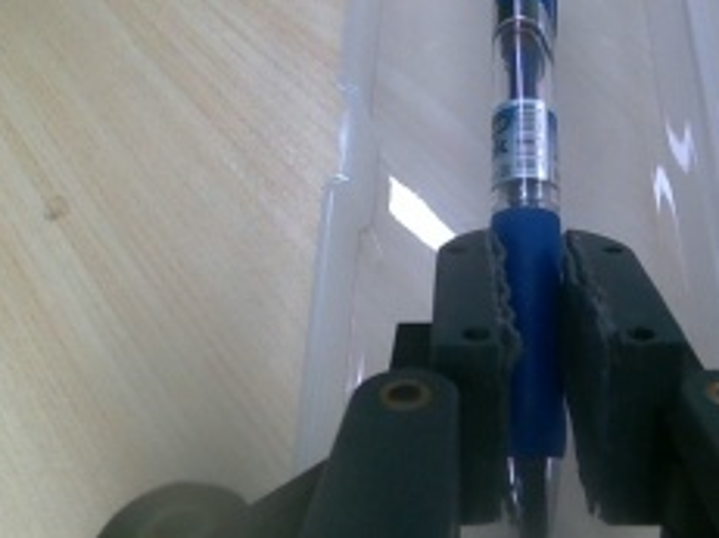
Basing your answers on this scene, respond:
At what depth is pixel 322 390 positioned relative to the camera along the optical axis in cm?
13.4

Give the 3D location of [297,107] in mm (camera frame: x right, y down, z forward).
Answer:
(-14, -38, 164)

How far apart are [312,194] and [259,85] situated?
35 millimetres

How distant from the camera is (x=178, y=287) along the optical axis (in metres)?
0.15

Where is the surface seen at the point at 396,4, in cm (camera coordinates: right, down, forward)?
(1.0, -6.7, 17.1)

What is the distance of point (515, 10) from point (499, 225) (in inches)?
1.47

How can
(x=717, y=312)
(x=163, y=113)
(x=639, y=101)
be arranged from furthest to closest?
(x=163, y=113)
(x=639, y=101)
(x=717, y=312)

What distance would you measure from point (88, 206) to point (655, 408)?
0.14 m

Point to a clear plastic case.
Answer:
(378,110)

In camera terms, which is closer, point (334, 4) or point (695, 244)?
point (695, 244)

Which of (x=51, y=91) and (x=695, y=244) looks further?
(x=51, y=91)

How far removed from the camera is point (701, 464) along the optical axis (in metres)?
0.06

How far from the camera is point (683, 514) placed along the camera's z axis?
0.07 metres

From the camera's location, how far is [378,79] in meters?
0.16

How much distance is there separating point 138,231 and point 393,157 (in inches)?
2.30

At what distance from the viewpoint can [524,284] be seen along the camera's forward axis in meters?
0.09

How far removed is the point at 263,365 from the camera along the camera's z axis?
0.456 feet

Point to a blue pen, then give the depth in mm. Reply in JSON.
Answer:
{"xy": [524, 63], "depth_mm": 98}

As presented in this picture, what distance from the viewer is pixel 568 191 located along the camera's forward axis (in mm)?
140
